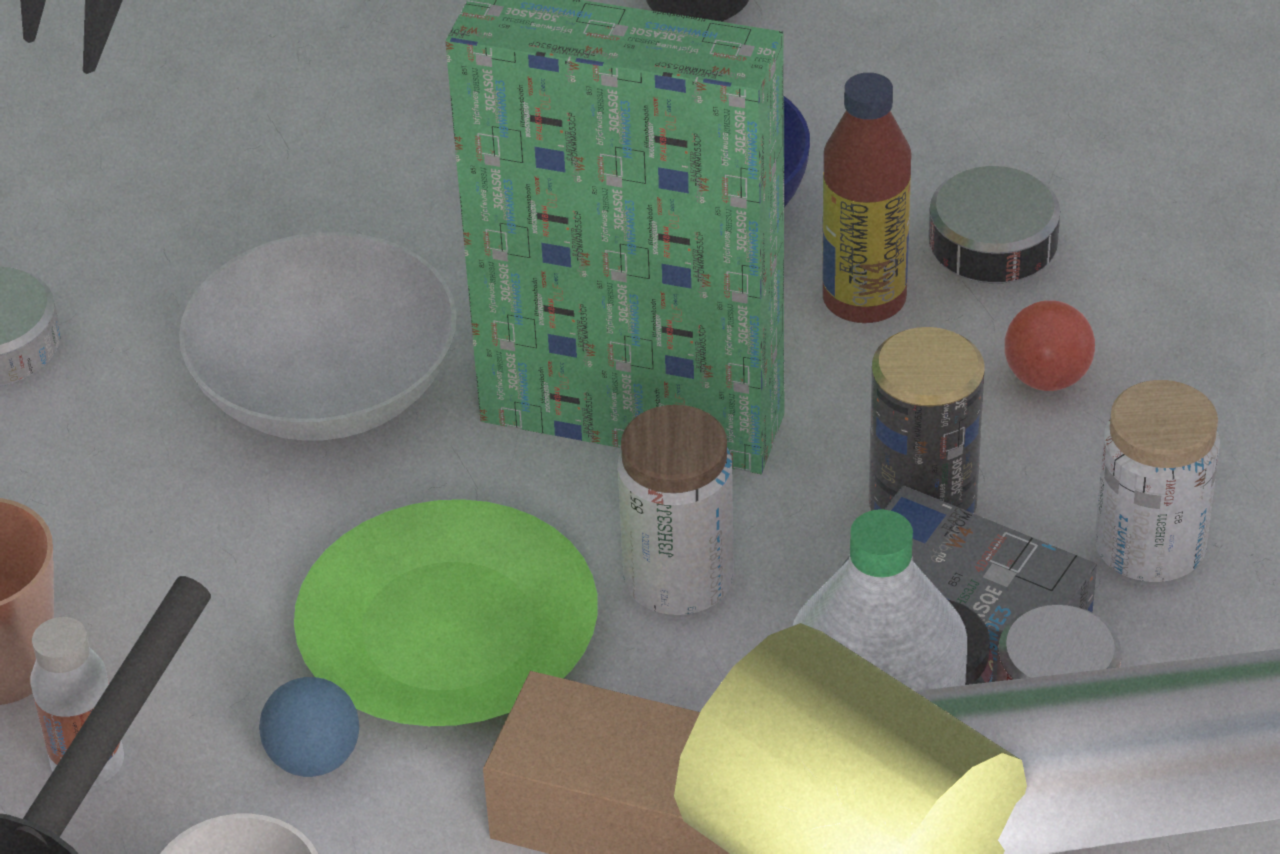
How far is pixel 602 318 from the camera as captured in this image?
6.656 ft

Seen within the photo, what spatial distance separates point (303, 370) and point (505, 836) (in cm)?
40.7

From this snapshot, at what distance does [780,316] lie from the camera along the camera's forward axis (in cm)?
205.0

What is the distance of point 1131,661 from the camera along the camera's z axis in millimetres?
1968

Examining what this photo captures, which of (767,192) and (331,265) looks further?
(331,265)

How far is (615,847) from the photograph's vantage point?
6.086 feet

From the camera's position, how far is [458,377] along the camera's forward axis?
7.070ft

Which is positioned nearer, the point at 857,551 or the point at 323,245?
the point at 857,551

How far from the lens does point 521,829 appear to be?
187.3 cm

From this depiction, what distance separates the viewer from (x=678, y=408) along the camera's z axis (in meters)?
1.96

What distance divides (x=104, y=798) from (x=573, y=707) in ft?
0.91

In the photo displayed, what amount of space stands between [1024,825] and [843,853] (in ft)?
0.34

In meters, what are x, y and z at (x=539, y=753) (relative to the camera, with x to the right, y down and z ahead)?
(-0.055, 0.179, 1.851)

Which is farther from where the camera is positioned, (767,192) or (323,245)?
(323,245)

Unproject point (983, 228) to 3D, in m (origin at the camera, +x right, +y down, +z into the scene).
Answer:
(0.223, -0.129, 2.187)

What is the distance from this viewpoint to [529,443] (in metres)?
2.11

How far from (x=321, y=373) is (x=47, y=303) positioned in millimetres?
183
